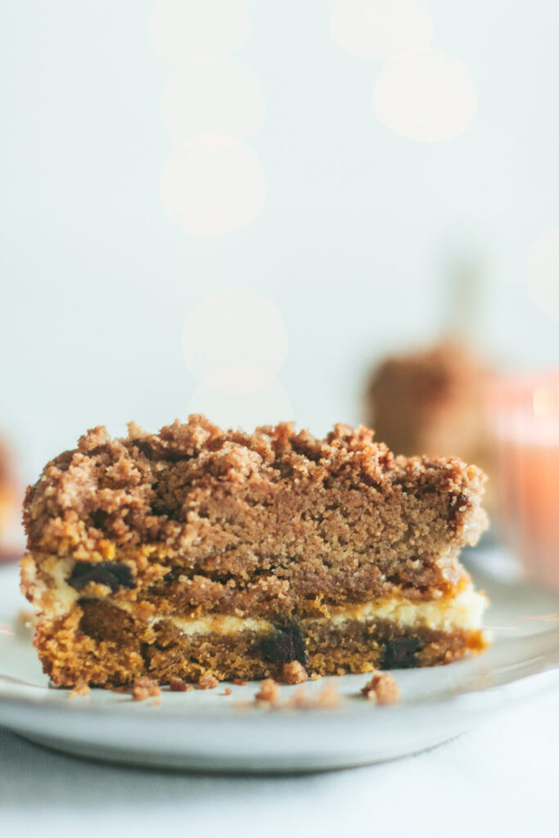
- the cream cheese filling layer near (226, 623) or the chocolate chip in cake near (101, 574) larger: cream cheese filling layer
